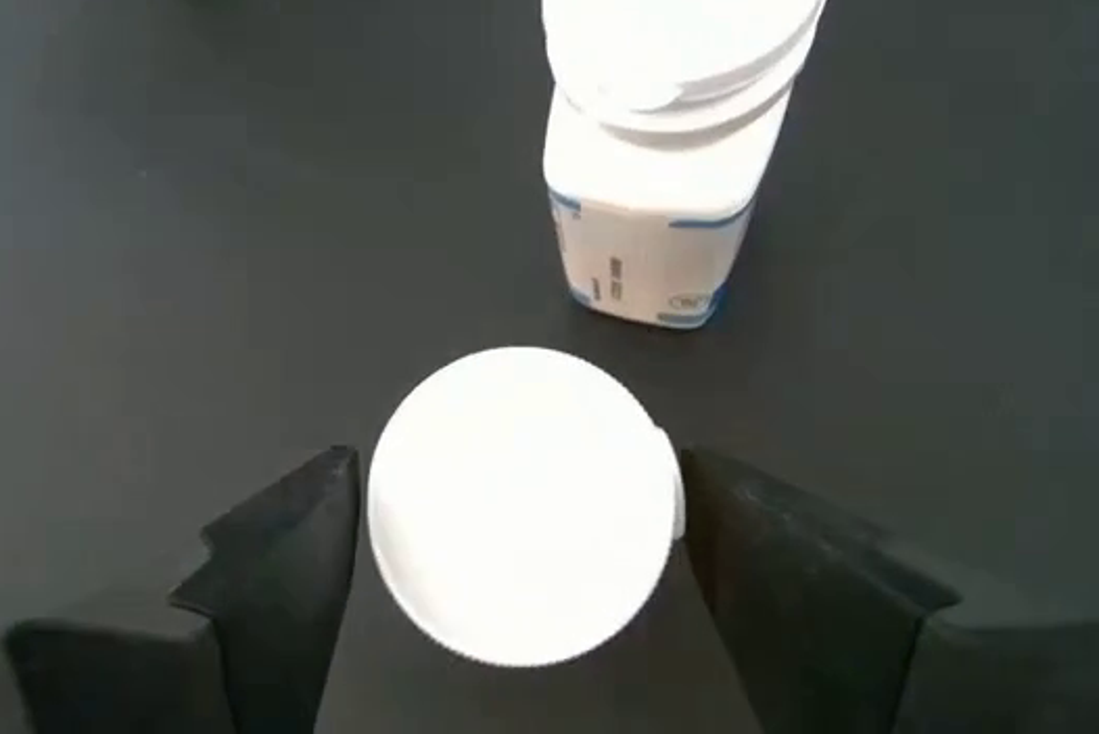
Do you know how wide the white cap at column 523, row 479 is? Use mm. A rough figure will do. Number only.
45
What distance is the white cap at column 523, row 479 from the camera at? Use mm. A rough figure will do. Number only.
99
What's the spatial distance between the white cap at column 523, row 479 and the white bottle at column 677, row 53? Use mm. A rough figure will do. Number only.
62
